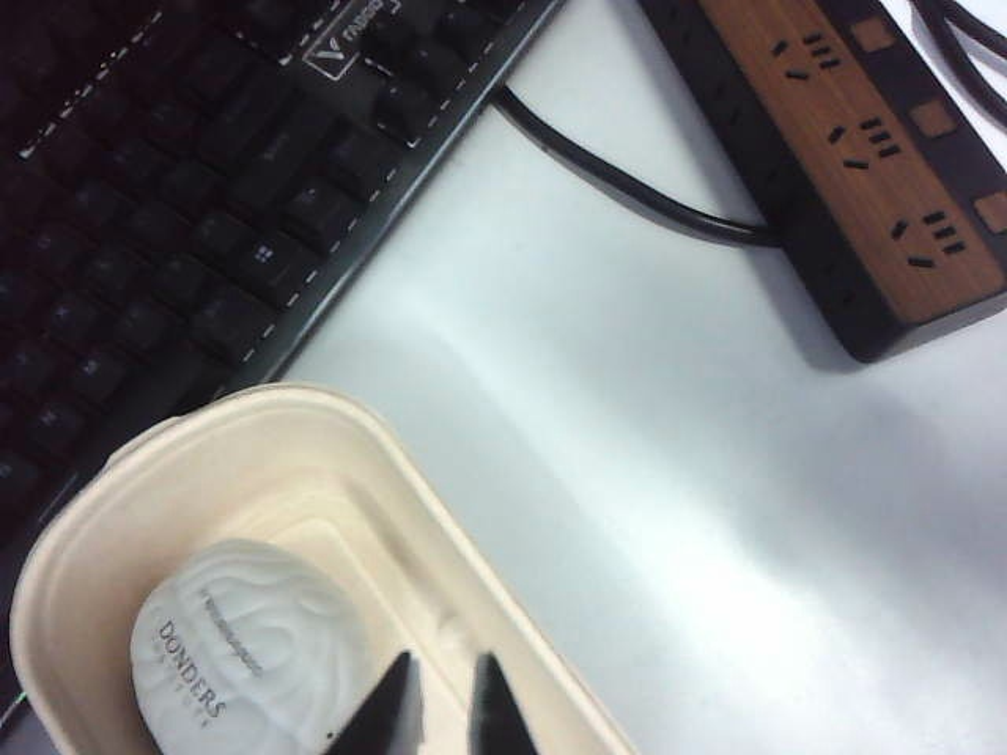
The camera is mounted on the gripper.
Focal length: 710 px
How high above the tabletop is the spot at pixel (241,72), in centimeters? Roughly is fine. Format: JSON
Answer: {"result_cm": 5}
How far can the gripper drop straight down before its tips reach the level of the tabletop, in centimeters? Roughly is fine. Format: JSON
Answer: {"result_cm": 15}
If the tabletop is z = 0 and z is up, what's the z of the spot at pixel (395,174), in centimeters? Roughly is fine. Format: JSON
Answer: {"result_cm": 3}
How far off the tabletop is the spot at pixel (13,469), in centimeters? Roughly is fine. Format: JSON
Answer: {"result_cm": 4}
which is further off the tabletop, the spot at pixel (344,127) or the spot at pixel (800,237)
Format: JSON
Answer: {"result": "spot at pixel (344,127)"}
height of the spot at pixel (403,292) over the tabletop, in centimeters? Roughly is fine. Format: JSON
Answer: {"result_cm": 0}
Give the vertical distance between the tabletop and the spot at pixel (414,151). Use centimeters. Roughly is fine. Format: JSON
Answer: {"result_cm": 3}
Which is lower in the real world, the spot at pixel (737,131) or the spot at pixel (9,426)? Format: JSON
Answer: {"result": "spot at pixel (737,131)"}
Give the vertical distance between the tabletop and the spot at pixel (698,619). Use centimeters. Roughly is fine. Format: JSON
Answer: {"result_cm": 0}
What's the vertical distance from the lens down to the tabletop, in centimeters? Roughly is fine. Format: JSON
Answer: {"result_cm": 25}
